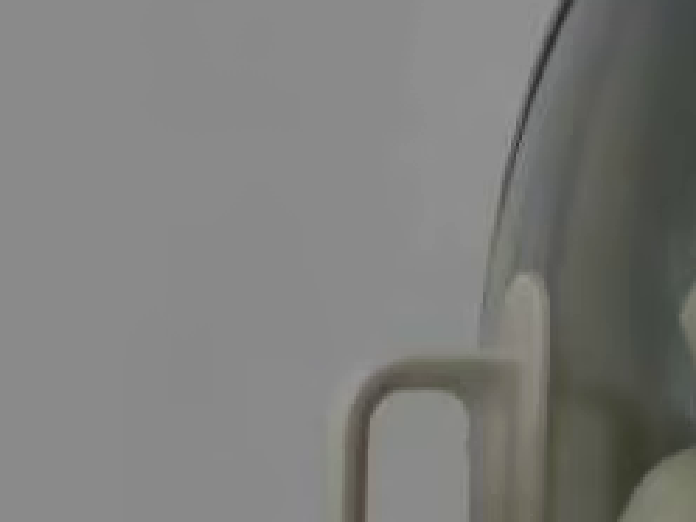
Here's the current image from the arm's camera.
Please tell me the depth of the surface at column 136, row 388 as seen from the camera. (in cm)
53.1cm
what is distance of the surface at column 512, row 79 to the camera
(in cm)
54.9cm
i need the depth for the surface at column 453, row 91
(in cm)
54.7cm
